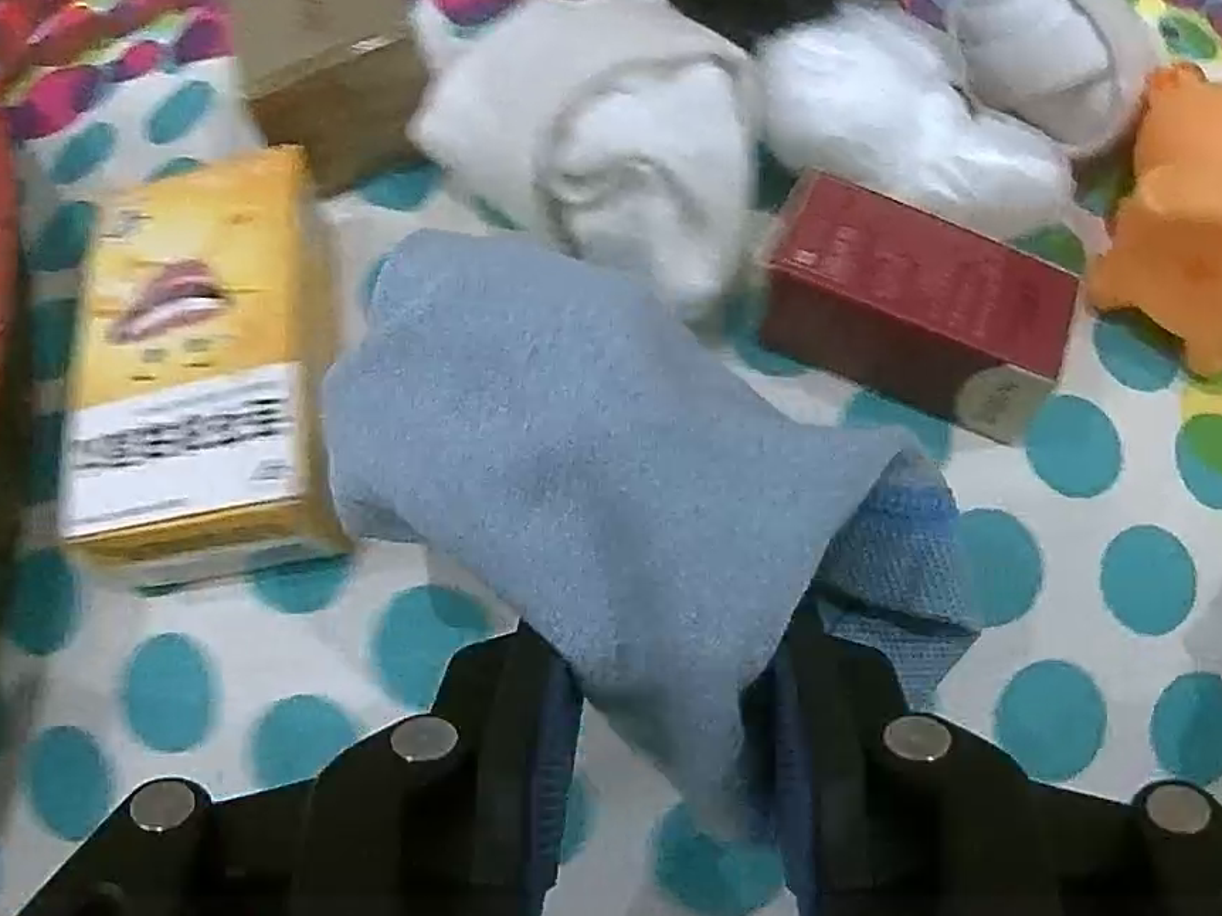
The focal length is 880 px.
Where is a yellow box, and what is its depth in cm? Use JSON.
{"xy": [207, 312], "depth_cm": 15.4}
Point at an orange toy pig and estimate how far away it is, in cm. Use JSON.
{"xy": [1215, 210], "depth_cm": 15.9}
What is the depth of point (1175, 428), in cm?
18.1
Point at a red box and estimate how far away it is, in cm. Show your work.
Position in the image: (885, 292)
Edges: (772, 248), (1058, 365)
Apparent size = sqrt((1058 - 772)^2 + (365 - 248)^2) = 309 px
True size: about 6.0 cm
Distance from the camera = focal length * true size / apparent size = 880 * 6.0 / 309 = 17.1 cm
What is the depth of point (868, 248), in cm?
16.7
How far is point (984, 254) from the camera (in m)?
0.167
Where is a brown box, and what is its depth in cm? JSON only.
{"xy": [333, 75], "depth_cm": 17.8}
